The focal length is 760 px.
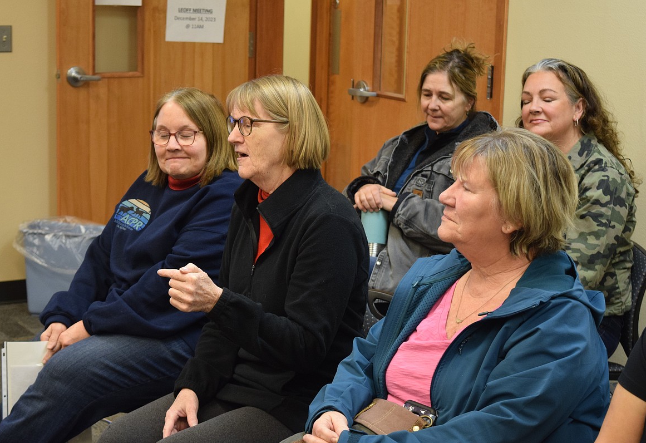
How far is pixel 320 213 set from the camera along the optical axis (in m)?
1.75

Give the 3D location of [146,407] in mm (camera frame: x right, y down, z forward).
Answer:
(-435, 459, 1884)

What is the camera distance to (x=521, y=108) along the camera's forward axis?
2845 millimetres

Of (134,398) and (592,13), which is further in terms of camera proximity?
(592,13)

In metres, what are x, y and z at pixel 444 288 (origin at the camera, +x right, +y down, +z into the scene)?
(0.26, 0.14, 1.62)

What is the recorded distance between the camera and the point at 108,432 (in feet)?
5.93

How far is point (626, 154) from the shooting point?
2577mm

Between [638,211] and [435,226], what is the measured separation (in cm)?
72

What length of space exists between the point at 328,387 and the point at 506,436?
1.38 feet

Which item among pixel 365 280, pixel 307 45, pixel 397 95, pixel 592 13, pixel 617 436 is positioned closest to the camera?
pixel 617 436

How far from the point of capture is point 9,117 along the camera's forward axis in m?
3.99

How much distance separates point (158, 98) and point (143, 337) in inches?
97.8

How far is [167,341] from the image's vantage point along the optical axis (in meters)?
2.11

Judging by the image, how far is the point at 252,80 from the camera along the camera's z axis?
75.5 inches

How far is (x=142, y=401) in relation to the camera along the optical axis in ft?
6.93

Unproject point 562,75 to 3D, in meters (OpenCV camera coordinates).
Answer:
(0.74, -0.45, 2.35)

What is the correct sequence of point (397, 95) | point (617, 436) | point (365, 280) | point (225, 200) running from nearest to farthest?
point (617, 436)
point (365, 280)
point (225, 200)
point (397, 95)

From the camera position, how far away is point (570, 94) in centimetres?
233

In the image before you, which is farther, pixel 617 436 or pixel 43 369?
pixel 43 369

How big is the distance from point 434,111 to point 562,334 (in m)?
1.47

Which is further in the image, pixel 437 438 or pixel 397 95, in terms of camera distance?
pixel 397 95

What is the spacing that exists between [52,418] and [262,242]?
732mm

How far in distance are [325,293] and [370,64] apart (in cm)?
257
